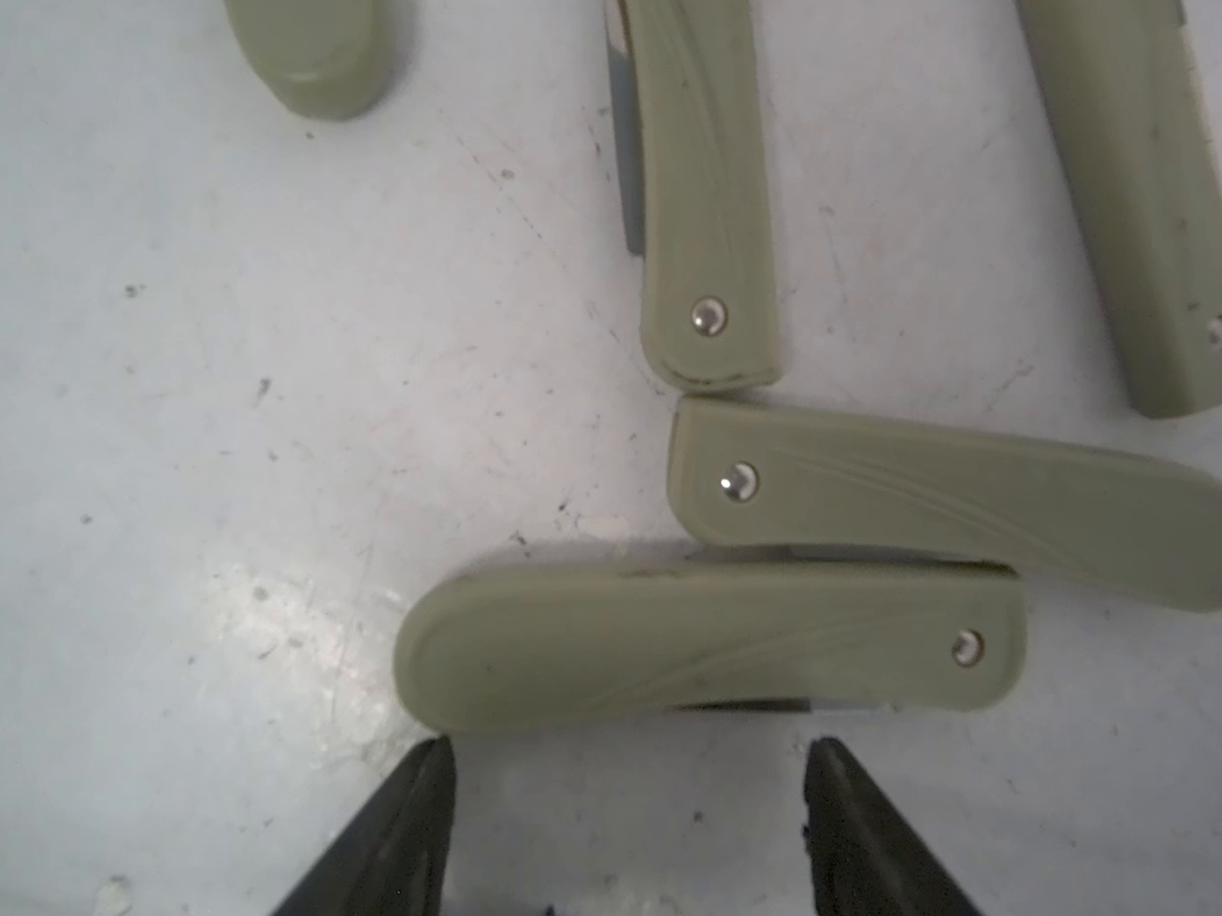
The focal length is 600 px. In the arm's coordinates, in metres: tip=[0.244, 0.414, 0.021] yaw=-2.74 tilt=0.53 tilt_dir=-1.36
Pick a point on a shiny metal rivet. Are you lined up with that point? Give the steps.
Shiny metal rivet: pixel (738, 479)
Where the gripper would land: (630, 758)
Offset right in the picture ≈ 0.015 m
Offset up in the picture ≈ 0.043 m
Picture right, in the arm's axes = (cos(yaw), sin(yaw)) = (cos(-2.74), sin(-2.74)) = (-0.920, -0.391)
Picture up, in the arm's axes = (-sin(yaw), cos(yaw)) = (0.391, -0.920)
Move = offset right × picture right + offset up × picture up = 0.015 × (-0.920, -0.391) + 0.043 × (0.391, -0.920) = (0.003, -0.045) m
Target = tip + move = (0.244, 0.414) + (0.003, -0.045) = (0.247, 0.369) m
Distance to move = √(0.003² + (-0.045)²) = 0.045 m
Lined up (within 0.02 m)? 0.045 ≥ 0.02, so no
